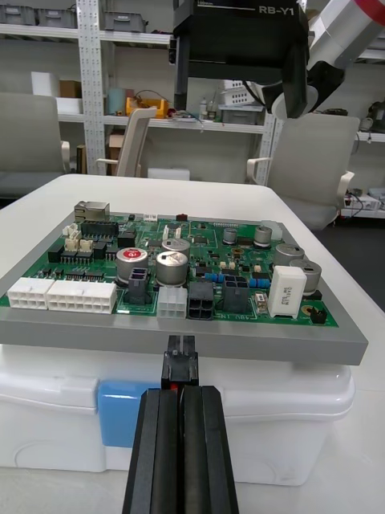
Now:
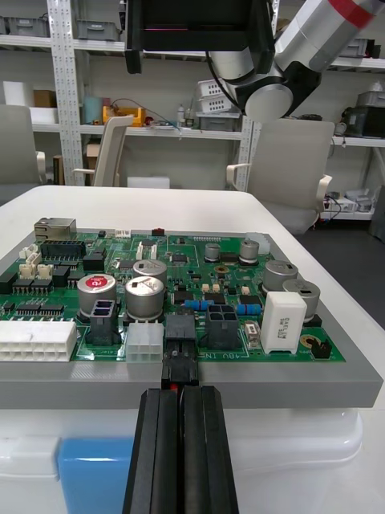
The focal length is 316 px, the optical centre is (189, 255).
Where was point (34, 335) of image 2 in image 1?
[84, 291]
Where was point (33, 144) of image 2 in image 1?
[58, 133]
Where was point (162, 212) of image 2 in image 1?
[182, 203]
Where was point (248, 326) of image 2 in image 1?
[257, 295]
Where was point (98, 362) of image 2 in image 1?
[134, 315]
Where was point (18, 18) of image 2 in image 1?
[48, 10]
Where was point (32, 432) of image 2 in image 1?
[76, 374]
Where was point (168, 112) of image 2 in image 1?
[191, 104]
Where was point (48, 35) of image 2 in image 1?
[75, 26]
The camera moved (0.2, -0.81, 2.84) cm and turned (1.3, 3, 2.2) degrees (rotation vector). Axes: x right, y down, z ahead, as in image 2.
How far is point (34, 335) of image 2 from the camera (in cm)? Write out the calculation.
In image 1: (84, 291)
Lens distortion: small
Corrected for the turn = (84, 291) rotated by (-1.3, -3, -2.2) degrees = (67, 303)
Shift in x = 67 - 34 = 33 px
Pixels from centre = 67 - 189 = -122 px
Depth = (focal length · move right - pixels from centre · move ahead) / shift = (316 · 0.2 - (-122) · 2.84) / 33 = (63.2 - (-346.48)) / 33 = 409.68 / 33 = 12.4 cm
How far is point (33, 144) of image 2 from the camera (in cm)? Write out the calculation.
In image 1: (58, 133)
Lens distortion: small
Corrected for the turn = (58, 133) rotated by (-1.3, -3, -2.2) degrees = (35, 144)
Shift in x = 35 - 33 = 2 px, too small to triangulate
Depth by eye ≈ 210.5 cm
